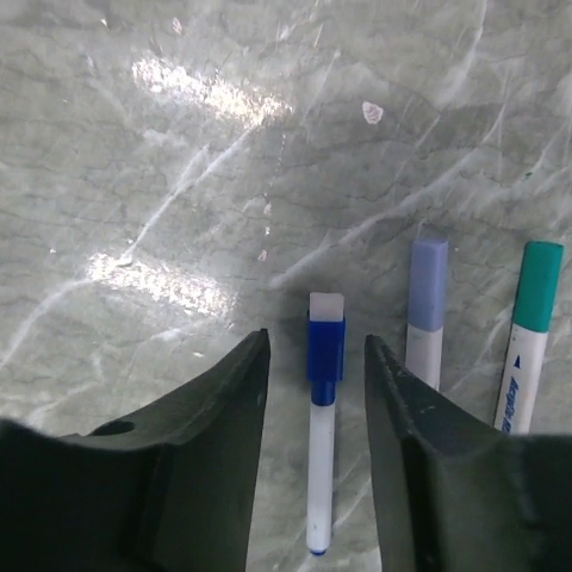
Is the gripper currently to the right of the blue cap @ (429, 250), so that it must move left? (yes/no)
No
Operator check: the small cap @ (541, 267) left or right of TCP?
Right
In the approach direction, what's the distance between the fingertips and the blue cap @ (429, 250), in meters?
About 0.028m
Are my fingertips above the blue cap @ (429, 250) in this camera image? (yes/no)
No
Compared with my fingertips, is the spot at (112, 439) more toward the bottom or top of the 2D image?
Bottom
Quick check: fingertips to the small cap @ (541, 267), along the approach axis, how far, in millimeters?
About 27mm
